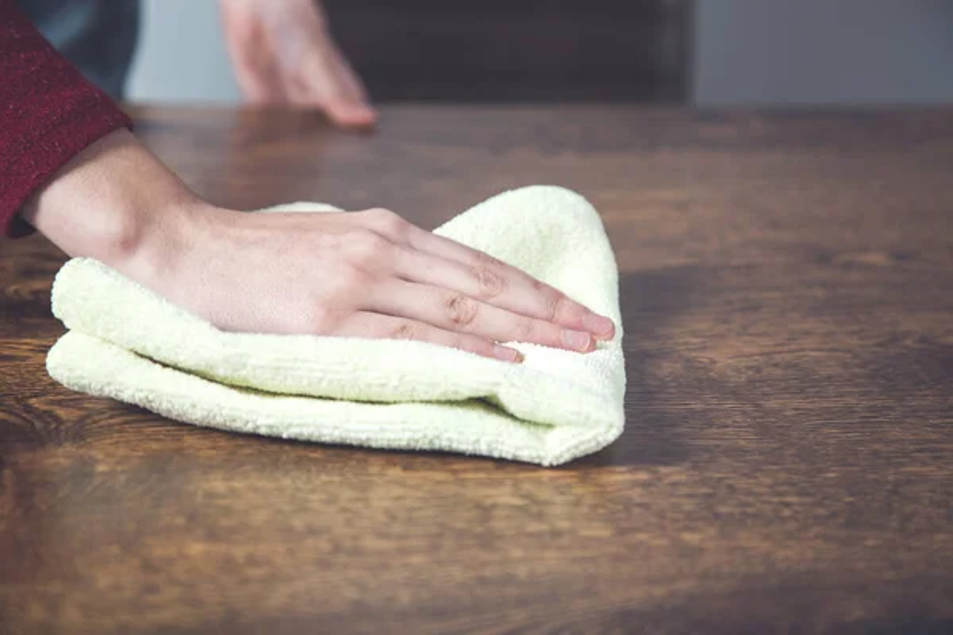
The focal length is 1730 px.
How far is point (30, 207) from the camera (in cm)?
75.4
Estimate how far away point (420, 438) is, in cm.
65.1
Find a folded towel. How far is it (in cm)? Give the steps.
Pixel: (361, 367)
Endpoints: (46, 362), (618, 348)
Apparent span = √((618 − 46)² + (362 − 348)²) = 572 px
Physical span ≈ 22.0 cm
Depth = focal length × physical span / apparent span = 1730 × 22.0 / 572 = 66.5 cm
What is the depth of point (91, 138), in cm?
75.5
